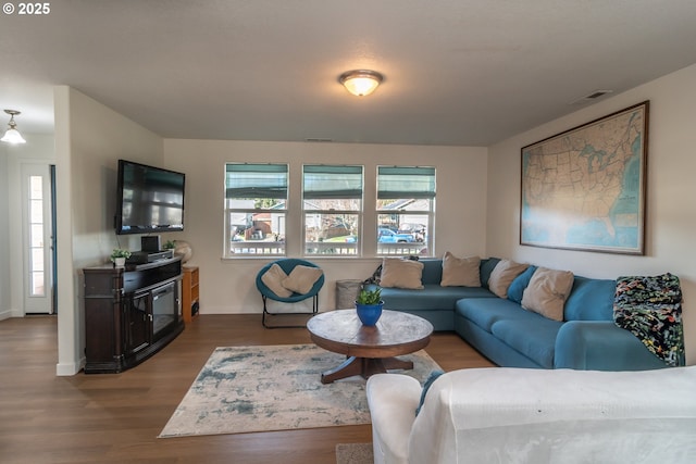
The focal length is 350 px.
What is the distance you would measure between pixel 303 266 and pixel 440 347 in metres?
2.02

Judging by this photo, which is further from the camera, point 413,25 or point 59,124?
point 59,124

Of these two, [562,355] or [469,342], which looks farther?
[469,342]

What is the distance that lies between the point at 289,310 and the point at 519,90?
3909 mm

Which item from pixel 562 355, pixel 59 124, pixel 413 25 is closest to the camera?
pixel 413 25

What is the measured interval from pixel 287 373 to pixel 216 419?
2.65ft

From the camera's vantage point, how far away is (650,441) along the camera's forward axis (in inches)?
37.2

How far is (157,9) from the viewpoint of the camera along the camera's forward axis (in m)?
1.84

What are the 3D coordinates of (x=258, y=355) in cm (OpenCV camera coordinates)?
(-89, 123, 350)

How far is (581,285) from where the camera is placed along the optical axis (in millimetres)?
3117

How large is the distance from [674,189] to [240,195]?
466 cm

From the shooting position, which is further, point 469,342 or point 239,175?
point 239,175

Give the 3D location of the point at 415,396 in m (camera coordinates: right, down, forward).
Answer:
(0.30, 0.72, 1.55)

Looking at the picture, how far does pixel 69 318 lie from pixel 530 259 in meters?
4.80

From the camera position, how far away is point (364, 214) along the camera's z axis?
5207mm

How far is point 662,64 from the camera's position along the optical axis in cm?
247

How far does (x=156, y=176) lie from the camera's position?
3895 millimetres

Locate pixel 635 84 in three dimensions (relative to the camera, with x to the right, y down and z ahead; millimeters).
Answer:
(2305, -1185, 2822)

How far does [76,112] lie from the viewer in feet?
10.1

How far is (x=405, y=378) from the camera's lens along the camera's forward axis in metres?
1.73

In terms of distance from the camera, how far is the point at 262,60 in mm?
2451

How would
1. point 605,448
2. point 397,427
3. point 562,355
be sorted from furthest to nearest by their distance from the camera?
point 562,355, point 397,427, point 605,448

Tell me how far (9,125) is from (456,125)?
5039 millimetres
